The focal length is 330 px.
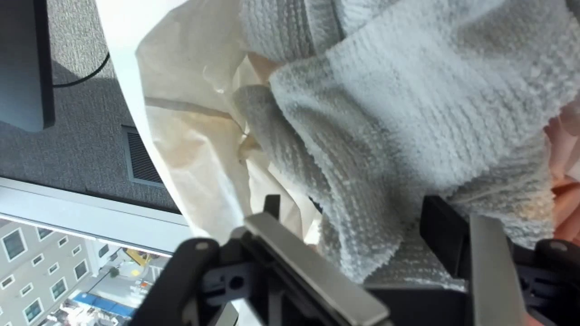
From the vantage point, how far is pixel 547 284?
89 mm

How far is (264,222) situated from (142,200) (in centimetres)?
150.5

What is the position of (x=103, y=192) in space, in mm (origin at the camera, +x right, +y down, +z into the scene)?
(-846, 123, 1500)

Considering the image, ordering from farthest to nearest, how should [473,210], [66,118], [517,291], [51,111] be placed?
[66,118]
[51,111]
[473,210]
[517,291]

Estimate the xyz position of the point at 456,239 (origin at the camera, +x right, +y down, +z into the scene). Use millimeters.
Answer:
(61, 27, 123)

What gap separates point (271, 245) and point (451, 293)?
0.05m

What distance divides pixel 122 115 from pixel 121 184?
339mm

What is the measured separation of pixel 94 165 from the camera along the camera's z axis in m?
1.43

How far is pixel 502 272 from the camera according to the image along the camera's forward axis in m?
0.09

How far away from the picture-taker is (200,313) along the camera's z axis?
10.6 centimetres

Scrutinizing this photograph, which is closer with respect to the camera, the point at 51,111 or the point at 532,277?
the point at 532,277

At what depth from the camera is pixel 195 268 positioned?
0.10 meters

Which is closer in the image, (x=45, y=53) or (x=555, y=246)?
(x=555, y=246)

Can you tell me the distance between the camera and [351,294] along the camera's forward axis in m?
0.08

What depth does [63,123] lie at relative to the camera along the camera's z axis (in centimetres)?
135.6

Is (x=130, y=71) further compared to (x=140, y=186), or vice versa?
(x=140, y=186)

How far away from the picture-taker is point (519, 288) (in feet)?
0.28

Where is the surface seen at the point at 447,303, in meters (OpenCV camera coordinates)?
(0.042, 0.037, 0.089)

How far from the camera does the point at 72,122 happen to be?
1.34 m

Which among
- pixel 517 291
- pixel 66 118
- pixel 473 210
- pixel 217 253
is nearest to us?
pixel 517 291

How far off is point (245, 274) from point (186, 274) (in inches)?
0.69

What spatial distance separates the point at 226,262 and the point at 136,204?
5.059 ft
